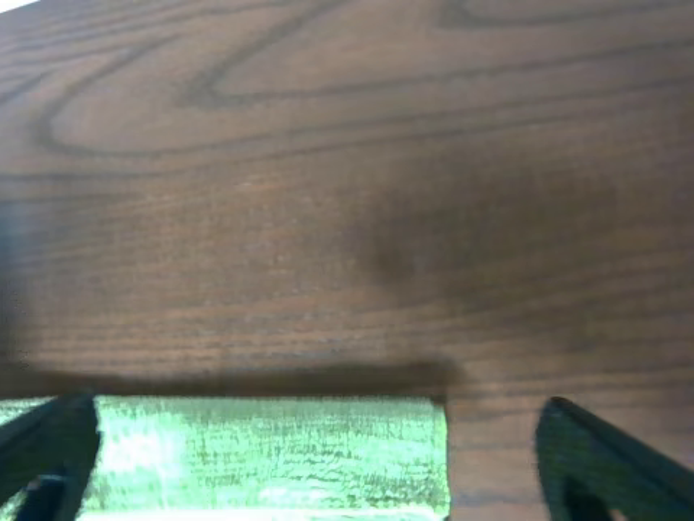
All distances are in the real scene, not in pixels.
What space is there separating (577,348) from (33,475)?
0.169m

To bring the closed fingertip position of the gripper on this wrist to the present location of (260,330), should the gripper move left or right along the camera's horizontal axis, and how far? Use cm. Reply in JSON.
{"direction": "left", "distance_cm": 3.1}

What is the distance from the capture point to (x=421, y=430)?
17.0cm

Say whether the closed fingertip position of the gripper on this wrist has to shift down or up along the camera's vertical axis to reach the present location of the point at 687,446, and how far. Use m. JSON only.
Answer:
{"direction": "down", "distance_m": 0.026}

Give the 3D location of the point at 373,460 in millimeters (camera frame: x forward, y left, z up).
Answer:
(167, -9, -71)

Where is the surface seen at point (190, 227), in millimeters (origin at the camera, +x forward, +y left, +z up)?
(226, 77, 16)

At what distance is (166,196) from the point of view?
0.234 m

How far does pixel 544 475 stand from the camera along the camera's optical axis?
0.095 meters

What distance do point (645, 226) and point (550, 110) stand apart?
6.0cm

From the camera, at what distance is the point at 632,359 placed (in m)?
0.171

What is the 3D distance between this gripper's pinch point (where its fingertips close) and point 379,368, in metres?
0.096

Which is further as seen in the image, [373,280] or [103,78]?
[103,78]

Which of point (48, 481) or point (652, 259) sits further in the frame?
point (652, 259)

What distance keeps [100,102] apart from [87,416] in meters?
0.233

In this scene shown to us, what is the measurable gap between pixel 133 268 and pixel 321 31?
0.154m

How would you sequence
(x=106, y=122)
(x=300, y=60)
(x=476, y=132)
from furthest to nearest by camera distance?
1. (x=106, y=122)
2. (x=300, y=60)
3. (x=476, y=132)

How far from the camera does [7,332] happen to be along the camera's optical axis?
23.4 centimetres

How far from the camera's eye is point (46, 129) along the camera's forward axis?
0.879 feet

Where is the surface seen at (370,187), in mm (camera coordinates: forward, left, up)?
(210, -10, 33)

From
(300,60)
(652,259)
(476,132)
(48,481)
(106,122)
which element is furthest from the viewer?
(106,122)

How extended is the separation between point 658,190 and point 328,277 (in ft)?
0.430

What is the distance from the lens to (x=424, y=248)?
198 mm

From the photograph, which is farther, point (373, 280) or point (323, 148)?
point (323, 148)

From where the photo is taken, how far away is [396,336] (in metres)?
0.190

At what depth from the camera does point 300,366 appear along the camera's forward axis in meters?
0.196

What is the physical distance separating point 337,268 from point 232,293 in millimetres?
50

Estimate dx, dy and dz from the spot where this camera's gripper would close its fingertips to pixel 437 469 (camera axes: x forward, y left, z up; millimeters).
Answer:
(71, -38, -38)
